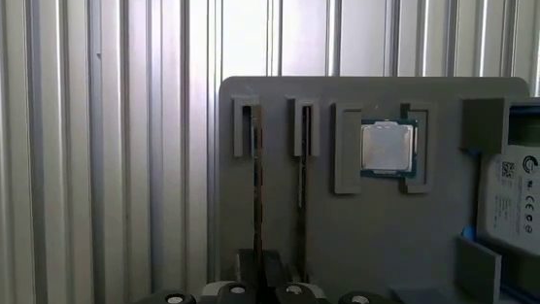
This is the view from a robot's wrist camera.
How much jaw opening does the processor chip at (388, 139) require?
A. 1.6 centimetres
B. 3.3 centimetres
B
How much jaw opening does the grey holder block at (347, 114) require? [cm]
1.6 centimetres.
Give me the depth of the grey holder block at (347, 114).
A. 255.2 centimetres
B. 24.0 centimetres
C. 52.8 centimetres
D. 116.1 centimetres
B
Along its longest axis, how long is the grey holder block at (347, 114)?
A. 5.7 centimetres
B. 11.5 centimetres
A
